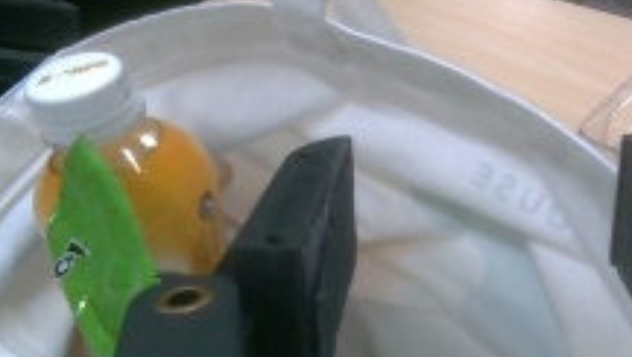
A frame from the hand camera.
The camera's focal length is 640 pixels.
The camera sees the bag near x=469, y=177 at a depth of 24cm.
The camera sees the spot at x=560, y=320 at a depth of 22cm.
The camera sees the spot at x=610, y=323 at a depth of 20cm.
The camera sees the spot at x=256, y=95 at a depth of 29cm.
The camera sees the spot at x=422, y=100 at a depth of 23cm.
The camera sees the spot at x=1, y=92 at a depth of 31cm.
